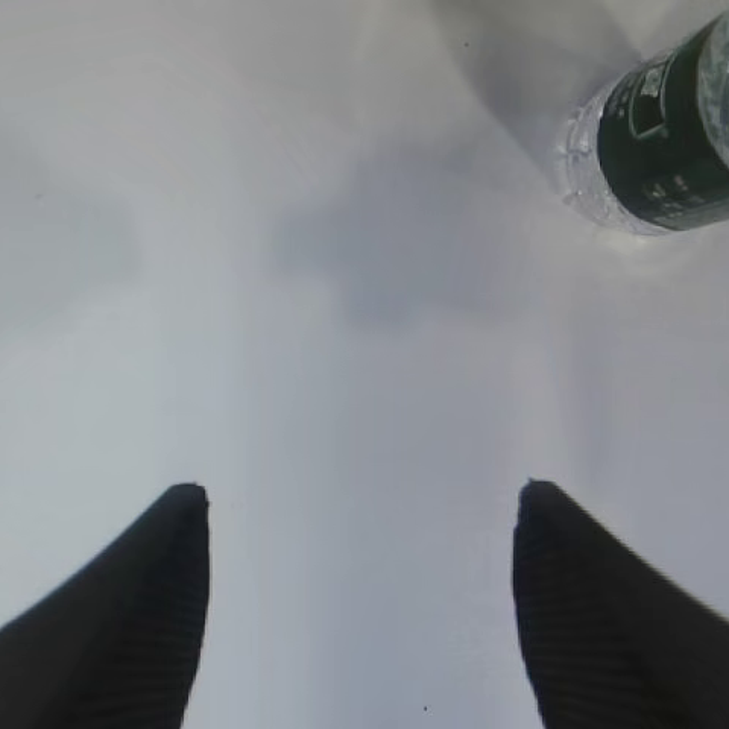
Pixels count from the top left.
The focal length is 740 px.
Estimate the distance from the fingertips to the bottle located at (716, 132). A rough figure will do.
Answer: Roughly 14 centimetres
